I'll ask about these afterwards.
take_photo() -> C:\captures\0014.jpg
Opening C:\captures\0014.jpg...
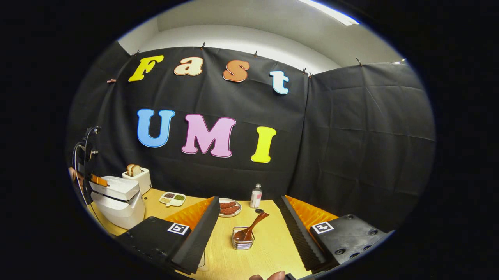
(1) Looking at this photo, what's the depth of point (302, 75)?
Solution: Approximately 46.3 inches
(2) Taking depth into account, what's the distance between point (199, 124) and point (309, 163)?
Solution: Approximately 36.3 inches
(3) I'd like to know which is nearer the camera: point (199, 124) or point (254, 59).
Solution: Point (199, 124)
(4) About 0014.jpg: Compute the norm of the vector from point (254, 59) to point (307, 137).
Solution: Approximately 39.3 inches
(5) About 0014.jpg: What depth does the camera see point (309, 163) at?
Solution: Approximately 37.5 inches
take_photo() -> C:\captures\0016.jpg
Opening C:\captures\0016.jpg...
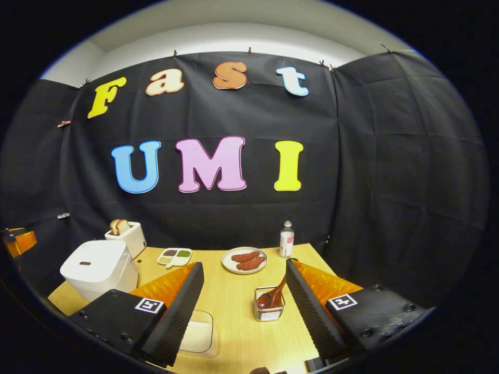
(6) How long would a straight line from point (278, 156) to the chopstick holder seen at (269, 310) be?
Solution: Approximately 32.1 inches
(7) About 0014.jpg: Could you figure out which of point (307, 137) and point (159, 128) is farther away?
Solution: Point (307, 137)
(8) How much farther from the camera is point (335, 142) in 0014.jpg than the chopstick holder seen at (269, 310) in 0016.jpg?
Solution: 18.8 inches
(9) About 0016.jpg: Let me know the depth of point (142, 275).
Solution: Approximately 19.2 inches
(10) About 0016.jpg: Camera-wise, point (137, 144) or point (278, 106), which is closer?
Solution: Point (137, 144)
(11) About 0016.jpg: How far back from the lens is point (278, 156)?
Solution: Approximately 35.5 inches
